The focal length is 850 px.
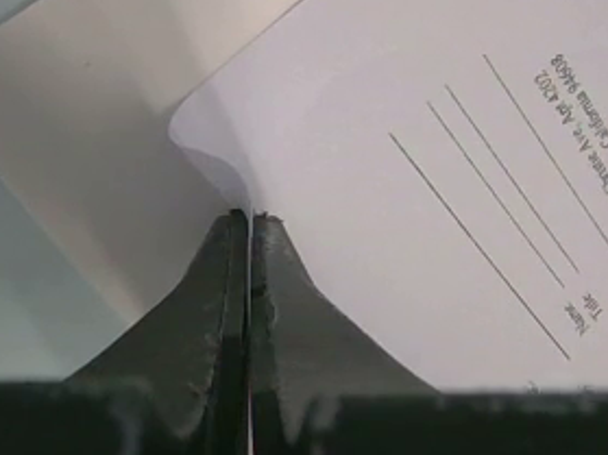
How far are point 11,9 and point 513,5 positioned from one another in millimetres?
84

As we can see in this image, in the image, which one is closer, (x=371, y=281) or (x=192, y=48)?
(x=192, y=48)

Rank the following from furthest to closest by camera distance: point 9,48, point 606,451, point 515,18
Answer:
1. point 515,18
2. point 9,48
3. point 606,451

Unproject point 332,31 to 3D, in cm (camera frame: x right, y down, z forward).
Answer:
(0.5, -3.2, 13.9)

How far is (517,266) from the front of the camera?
172mm

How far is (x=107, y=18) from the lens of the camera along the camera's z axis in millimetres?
126

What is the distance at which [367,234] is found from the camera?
158 millimetres

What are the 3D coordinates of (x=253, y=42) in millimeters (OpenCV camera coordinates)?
(-8, -30, 135)

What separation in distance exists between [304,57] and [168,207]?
0.034 m

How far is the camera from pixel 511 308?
0.177 m

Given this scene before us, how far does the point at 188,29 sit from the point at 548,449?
10.8cm

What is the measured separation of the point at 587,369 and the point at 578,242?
33mm

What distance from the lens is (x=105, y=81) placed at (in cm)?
13.1

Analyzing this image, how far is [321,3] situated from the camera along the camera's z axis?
136 millimetres

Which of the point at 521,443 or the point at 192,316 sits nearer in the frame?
the point at 521,443

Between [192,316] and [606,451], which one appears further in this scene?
[192,316]

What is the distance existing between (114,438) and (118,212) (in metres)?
0.110

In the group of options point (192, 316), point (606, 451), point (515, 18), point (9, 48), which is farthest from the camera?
point (515, 18)

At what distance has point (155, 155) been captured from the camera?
13.9 centimetres

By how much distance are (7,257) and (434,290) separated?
79mm

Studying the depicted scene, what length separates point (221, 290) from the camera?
107 millimetres

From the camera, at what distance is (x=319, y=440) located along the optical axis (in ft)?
0.115

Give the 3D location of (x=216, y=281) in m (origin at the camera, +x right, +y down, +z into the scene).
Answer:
(-0.011, 0.007, 0.109)
